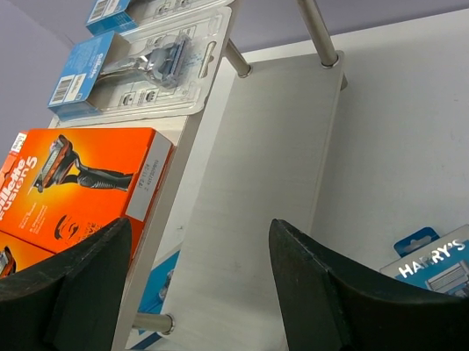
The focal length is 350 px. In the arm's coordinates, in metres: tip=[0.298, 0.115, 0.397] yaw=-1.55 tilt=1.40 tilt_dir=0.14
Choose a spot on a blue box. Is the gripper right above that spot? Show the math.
Blue box: at (446, 267)
Spot straight below the gripper: (370, 313)
Offset right in the picture ≈ 0.096 m
Offset up in the picture ≈ 0.039 m
Picture right, in the arm's axes = (cos(yaw), sin(yaw)) = (cos(-1.55), sin(-1.55)) = (0.021, -1.000)
Picture up, in the arm's axes = (-sin(yaw), cos(yaw)) = (1.000, 0.021)
Move = offset right * picture right + offset up * picture up = 0.096 * (0.021, -1.000) + 0.039 * (1.000, 0.021) = (0.041, -0.095) m
Goal = tip + move = (0.298, 0.115) + (0.041, -0.095) = (0.339, 0.020) m
Length of the move = sqrt(0.041^2 + (-0.095)^2) = 0.103 m
Lined up (within 0.02 m)? 0.103 >= 0.02, so no
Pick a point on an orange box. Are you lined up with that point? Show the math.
Orange box: at (70, 181)
Spot straight below the gripper: (370, 313)
Offset right in the picture ≈ -0.134 m
Offset up in the picture ≈ 0.069 m
Picture right, in the arm's axes = (cos(yaw), sin(yaw)) = (cos(-1.55), sin(-1.55)) = (0.021, -1.000)
Picture up, in the arm's axes = (-sin(yaw), cos(yaw)) = (1.000, 0.021)
Move = offset right * picture right + offset up * picture up = -0.134 * (0.021, -1.000) + 0.069 * (1.000, 0.021) = (0.066, 0.135) m
Goal = tip + move = (0.298, 0.115) + (0.066, 0.135) = (0.364, 0.250) m
Length of the move = sqrt(0.066^2 + 0.135^2) = 0.150 m
Lined up (within 0.02 m)? 0.150 >= 0.02, so no
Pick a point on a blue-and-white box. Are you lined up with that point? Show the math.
Blue-and-white box: at (74, 98)
Spot straight below the gripper: (370, 313)
Offset right in the picture ≈ -0.157 m
Offset up in the picture ≈ 0.163 m
Picture right, in the arm's axes = (cos(yaw), sin(yaw)) = (cos(-1.55), sin(-1.55)) = (0.021, -1.000)
Picture up, in the arm's axes = (-sin(yaw), cos(yaw)) = (1.000, 0.021)
Move = offset right * picture right + offset up * picture up = -0.157 * (0.021, -1.000) + 0.163 * (1.000, 0.021) = (0.160, 0.160) m
Goal = tip + move = (0.298, 0.115) + (0.160, 0.160) = (0.458, 0.275) m
Length of the move = sqrt(0.160^2 + 0.160^2) = 0.226 m
Lined up (within 0.02 m)? 0.226 >= 0.02, so no
